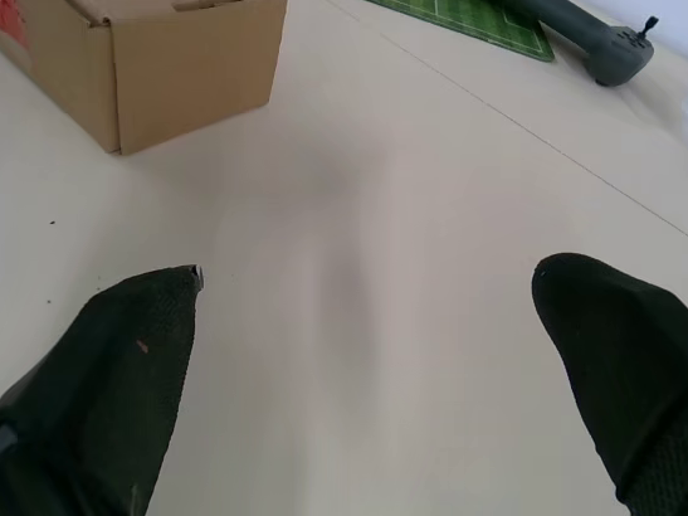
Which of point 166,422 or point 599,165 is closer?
point 166,422

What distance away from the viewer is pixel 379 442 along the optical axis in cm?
17.1

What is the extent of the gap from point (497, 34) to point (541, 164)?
181mm

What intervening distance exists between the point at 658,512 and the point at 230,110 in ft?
0.79

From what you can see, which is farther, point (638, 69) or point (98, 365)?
point (638, 69)

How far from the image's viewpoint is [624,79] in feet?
1.46

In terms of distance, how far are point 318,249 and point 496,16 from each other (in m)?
0.37

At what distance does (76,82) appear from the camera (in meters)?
0.20

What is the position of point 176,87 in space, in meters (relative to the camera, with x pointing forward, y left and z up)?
(0.217, 0.073, 0.075)

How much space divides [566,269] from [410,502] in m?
0.11

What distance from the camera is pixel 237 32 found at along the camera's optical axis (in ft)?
0.73

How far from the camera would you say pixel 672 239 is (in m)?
0.32

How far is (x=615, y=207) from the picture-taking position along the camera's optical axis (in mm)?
323

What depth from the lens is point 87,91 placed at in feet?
0.67

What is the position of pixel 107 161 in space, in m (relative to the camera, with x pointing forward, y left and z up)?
(0.218, 0.104, 0.042)

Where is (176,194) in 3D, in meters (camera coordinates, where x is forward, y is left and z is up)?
(0.217, 0.073, 0.028)

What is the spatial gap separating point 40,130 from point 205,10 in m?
0.09

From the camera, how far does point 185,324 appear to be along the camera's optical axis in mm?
92

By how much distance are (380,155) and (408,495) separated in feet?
0.59

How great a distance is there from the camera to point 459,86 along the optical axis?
1.213 ft

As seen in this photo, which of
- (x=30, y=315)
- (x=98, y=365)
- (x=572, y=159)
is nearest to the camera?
(x=98, y=365)

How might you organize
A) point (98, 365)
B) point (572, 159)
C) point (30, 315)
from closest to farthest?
point (98, 365) → point (30, 315) → point (572, 159)
